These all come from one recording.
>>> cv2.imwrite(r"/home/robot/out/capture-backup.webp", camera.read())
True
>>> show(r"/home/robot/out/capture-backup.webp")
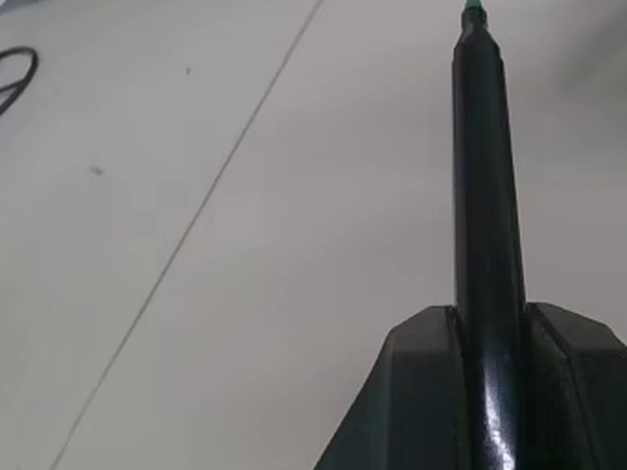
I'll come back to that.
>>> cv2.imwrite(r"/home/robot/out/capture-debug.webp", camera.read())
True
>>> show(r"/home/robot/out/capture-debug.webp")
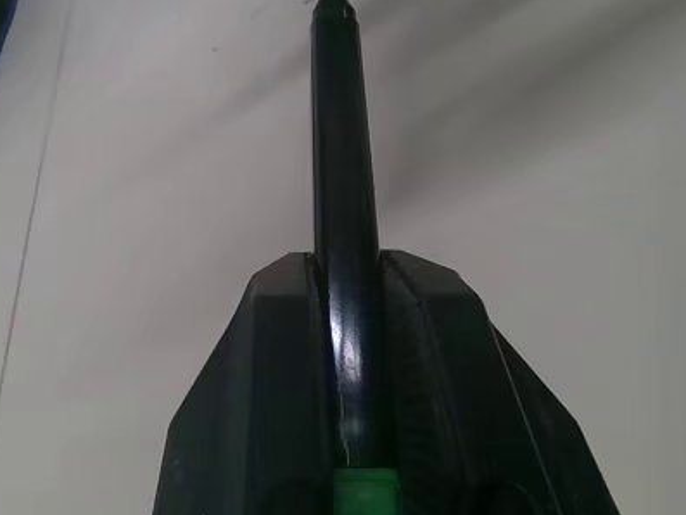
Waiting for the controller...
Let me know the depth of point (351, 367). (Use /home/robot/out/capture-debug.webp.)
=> About 8.3 cm.
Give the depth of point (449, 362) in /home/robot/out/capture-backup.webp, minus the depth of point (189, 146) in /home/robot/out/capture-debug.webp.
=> -18.6 cm.
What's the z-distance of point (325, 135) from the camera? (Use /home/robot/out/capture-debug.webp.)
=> About 10.6 cm.
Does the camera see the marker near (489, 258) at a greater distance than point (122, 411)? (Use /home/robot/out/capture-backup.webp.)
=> No.
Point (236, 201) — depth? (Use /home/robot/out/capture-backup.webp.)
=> About 28.7 cm.
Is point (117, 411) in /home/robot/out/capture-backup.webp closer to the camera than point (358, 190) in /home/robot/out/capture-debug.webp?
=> No.
